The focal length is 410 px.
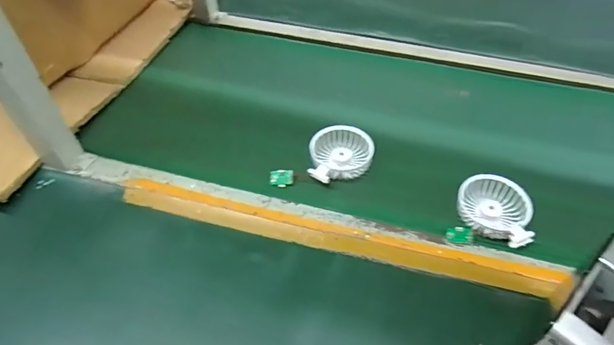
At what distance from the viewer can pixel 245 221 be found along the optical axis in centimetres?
55.0

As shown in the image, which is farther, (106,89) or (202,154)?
(202,154)

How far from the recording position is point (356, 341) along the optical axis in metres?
0.45

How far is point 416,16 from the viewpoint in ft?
3.59

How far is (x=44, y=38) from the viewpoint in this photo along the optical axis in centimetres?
66.1

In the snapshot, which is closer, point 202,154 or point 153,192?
point 153,192

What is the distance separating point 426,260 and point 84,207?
45.5cm

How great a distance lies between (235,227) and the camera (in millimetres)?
555

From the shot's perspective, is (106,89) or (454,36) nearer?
(106,89)

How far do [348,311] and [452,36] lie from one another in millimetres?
652

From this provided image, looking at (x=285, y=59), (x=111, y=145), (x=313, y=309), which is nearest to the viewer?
(x=313, y=309)

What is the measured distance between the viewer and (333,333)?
46.0 centimetres

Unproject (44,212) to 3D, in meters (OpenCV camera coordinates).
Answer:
(-0.349, 0.052, 0.584)

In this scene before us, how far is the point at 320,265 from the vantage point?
0.51m

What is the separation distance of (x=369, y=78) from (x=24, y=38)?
2.112 ft

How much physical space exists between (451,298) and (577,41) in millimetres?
822

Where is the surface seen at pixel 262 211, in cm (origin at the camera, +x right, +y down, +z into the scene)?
(-5.8, 5.2, 56.1)

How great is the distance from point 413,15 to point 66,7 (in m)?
0.81

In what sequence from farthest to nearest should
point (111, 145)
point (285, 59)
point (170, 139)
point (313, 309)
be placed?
point (285, 59) → point (170, 139) → point (111, 145) → point (313, 309)

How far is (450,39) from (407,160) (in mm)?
287

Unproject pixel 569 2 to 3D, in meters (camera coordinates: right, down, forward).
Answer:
(0.627, -0.405, 0.924)

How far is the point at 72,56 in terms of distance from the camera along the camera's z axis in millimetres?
737

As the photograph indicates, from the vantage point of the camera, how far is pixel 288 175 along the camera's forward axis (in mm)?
594
